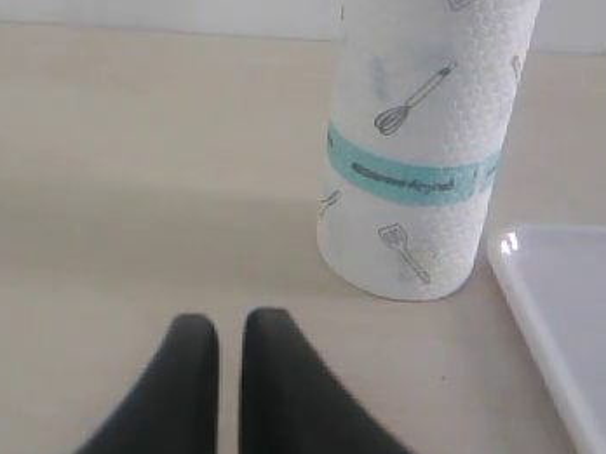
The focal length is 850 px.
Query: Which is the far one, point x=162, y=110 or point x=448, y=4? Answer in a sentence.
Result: In this photo, of point x=162, y=110 and point x=448, y=4, the more distant one is point x=162, y=110.
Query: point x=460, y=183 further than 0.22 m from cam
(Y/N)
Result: Y
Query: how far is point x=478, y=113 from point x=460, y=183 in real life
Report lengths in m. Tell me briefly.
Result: The distance separating point x=460, y=183 and point x=478, y=113 is roughly 0.036 m.
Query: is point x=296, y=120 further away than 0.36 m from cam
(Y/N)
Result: Y
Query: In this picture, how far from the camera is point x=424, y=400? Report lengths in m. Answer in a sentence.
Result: The distance from the camera to point x=424, y=400 comes out to 0.377 m.
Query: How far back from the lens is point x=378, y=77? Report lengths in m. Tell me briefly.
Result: By my estimate, point x=378, y=77 is 0.366 m from the camera.
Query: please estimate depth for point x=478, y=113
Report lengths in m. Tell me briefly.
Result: By my estimate, point x=478, y=113 is 0.372 m from the camera.
